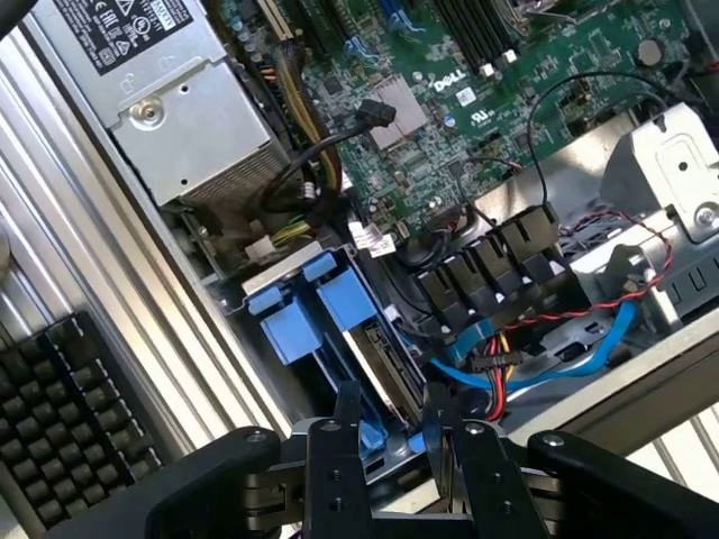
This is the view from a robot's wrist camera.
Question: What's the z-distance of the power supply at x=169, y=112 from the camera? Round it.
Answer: Estimated at 8 inches.

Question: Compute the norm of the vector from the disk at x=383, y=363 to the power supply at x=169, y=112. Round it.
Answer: approx 6 inches

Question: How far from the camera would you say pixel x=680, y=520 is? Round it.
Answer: About 3 inches.

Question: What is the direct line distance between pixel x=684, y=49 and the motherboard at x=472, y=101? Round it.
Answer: It's about 7 inches.

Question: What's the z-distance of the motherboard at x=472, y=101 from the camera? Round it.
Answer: I'd say 14 inches.

